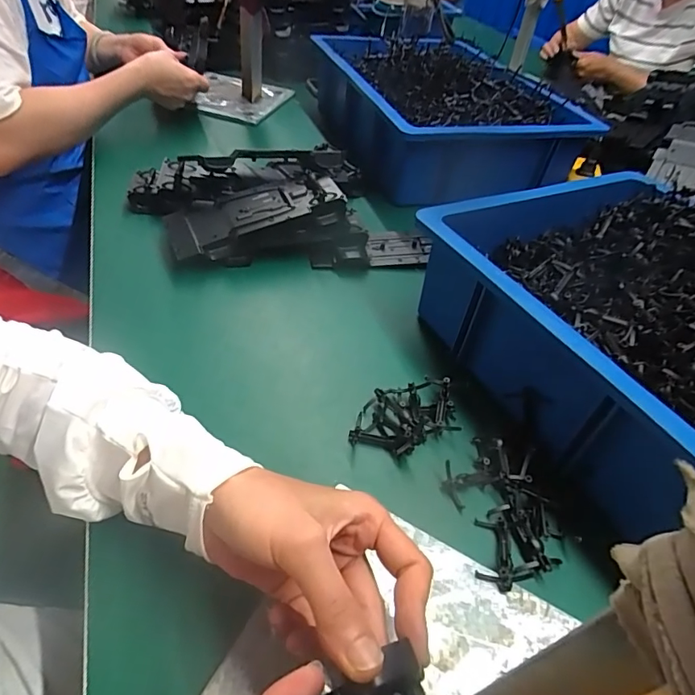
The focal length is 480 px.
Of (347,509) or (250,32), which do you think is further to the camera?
(250,32)

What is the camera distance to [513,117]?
0.715 metres

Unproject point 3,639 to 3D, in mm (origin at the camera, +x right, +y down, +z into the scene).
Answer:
(-270, 229, 368)

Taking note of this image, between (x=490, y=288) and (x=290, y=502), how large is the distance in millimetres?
231

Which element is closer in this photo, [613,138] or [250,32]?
[613,138]

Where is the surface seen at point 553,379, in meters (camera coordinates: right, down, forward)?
(0.149, 0.023, 0.353)

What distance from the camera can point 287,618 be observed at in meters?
0.236

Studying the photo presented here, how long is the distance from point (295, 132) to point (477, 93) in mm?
308

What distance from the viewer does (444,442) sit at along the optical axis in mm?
399

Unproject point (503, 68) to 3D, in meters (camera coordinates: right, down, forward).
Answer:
(0.268, -0.479, 0.821)

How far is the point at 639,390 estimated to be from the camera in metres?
0.299

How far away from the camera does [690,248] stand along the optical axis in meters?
0.433

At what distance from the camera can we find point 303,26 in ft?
3.343

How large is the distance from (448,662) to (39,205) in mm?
831

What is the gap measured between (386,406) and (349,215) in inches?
11.21

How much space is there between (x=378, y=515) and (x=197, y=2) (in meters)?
1.163

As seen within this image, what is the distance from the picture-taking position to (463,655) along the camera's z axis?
0.279 meters

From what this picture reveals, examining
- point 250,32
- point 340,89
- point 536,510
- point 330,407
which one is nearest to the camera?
point 536,510

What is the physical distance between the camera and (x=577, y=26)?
1.491 m

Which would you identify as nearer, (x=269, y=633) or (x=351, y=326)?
(x=269, y=633)

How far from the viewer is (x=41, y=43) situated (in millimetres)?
670

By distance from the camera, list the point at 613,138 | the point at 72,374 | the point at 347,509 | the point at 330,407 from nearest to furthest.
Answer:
the point at 347,509, the point at 72,374, the point at 330,407, the point at 613,138

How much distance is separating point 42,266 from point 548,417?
2.706 ft
